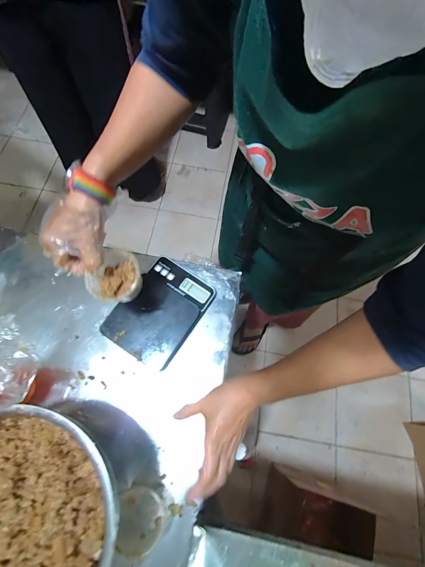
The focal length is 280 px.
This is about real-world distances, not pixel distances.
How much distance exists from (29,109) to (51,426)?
1.89m

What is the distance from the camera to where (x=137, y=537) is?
395mm

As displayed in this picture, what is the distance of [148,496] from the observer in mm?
409

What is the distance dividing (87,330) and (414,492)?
1.27 metres

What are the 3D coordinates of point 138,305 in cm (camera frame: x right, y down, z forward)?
(-12.8, 3.9, 48.8)

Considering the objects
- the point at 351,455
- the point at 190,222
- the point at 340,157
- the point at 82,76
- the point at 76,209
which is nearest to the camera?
the point at 340,157

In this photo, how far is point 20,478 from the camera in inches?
12.83

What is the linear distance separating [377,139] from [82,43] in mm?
1088

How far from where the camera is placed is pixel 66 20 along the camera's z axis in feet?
2.64

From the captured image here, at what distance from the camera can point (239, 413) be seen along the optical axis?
35.5cm

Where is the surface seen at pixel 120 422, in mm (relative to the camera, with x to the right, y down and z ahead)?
(-150, 224, 454)

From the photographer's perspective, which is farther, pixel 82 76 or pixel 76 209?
pixel 82 76

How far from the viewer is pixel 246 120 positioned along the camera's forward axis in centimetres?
22.6

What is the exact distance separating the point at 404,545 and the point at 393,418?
1.274 ft

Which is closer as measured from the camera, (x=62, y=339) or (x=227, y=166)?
(x=62, y=339)

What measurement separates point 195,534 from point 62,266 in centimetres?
38.7

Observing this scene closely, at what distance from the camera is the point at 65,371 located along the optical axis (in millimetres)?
471

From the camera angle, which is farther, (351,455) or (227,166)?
(227,166)

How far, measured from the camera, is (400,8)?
3.26 inches

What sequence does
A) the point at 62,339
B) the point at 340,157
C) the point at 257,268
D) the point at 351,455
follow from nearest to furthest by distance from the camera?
the point at 340,157 < the point at 62,339 < the point at 257,268 < the point at 351,455

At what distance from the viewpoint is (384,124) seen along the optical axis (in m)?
0.16

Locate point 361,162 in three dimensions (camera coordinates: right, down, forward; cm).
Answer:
(10.2, -8.3, 19.2)

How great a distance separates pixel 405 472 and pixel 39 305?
1.35 metres
